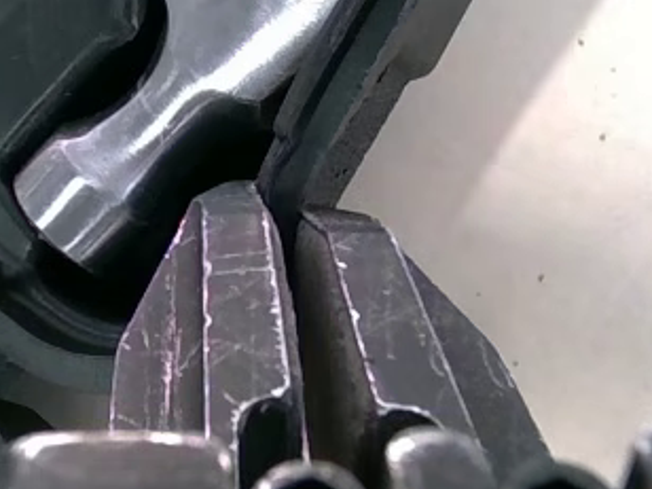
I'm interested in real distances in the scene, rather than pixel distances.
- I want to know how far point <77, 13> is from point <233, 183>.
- 1.1 in
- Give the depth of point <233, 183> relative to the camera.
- 3.8 in
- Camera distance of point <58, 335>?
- 3.8 in
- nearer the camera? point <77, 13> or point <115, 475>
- Point <115, 475>
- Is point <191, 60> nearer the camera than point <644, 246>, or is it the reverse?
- Point <191, 60>
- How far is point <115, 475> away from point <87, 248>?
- 2.2 in
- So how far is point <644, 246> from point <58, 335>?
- 3.3 in
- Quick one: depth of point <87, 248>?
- 3.8 in
